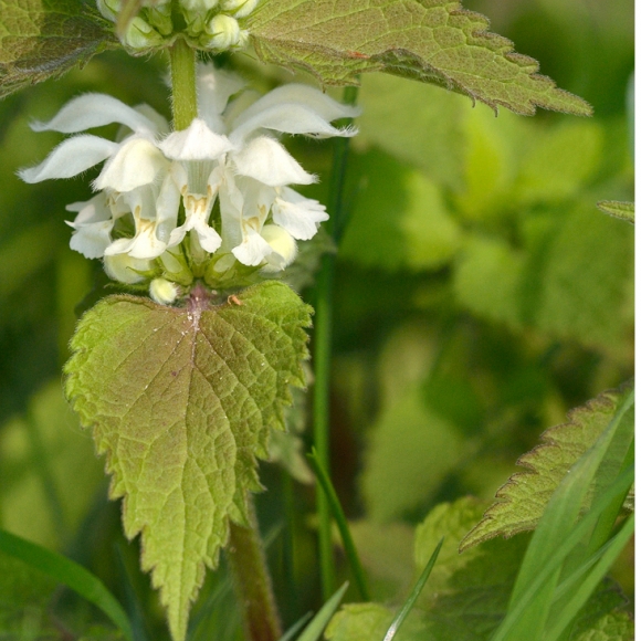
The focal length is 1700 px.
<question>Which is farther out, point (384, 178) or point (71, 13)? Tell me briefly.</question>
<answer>The more distant is point (384, 178).</answer>
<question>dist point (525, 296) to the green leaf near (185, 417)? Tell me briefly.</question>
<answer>Roughly 9 centimeters in a straight line.</answer>
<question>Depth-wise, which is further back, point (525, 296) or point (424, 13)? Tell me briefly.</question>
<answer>Point (525, 296) sits farther back.</answer>
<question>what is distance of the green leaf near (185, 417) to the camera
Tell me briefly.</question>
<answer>Close to 20 centimeters.</answer>
